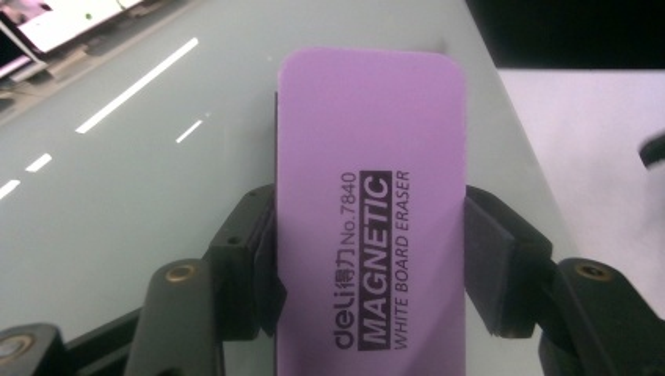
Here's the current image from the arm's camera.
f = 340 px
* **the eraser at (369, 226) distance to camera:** 8.0 centimetres
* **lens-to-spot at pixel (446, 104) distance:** 8.2 centimetres
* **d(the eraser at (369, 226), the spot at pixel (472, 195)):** 2.7 centimetres
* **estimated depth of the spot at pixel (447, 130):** 8.2 centimetres
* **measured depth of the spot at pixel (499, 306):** 7.1 centimetres
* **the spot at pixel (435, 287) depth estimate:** 8.0 centimetres
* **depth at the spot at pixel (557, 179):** 34.5 centimetres
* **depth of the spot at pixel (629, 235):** 28.4 centimetres
